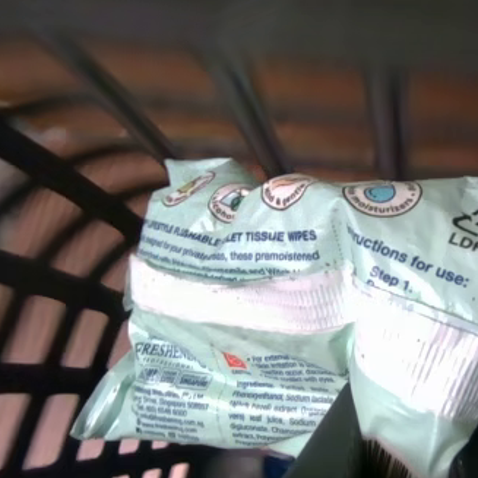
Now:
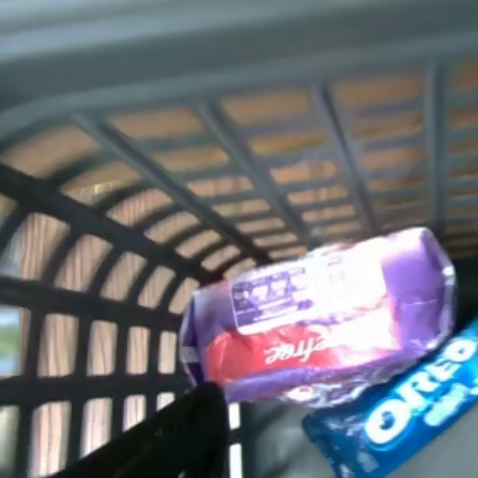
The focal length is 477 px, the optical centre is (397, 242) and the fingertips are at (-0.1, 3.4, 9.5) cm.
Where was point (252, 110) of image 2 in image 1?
[287, 89]
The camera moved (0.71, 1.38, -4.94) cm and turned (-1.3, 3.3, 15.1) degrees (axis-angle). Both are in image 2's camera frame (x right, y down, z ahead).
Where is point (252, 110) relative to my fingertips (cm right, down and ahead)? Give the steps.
In image 1: (287, 89)
Lens distortion: small
Corrected for the turn = (287, 89) rotated by (1.3, -3.3, -15.1) degrees = (218, 113)
Disparity in x = 218 - 252 = -34 px
Pixels from centre = 218 - 397 = -179 px
Depth = (focal length * move right - pixels from centre * move ahead) / disparity = (477 * 0.71 - (-179) * (-4.94)) / (-34) = (338.67 - 884.26) / (-34) = -545.59 / (-34) = 16.0 cm
Right of the camera = (x - centre x) * depth / focal length = (252 - 397) * 16.0 / 477 = -4.9 cm
Down from the camera = (y - centre y) * depth / focal length = (110 - 242) * 16.0 / 477 = -4.4 cm
From the fingertips = (right, down, depth) - fingertips = (-4.9, -4.4, 16.0) - (-0.1, 3.4, 9.5) = (-4.8, -7.8, 6.5) cm
Would closing now pinch that exact spot? no
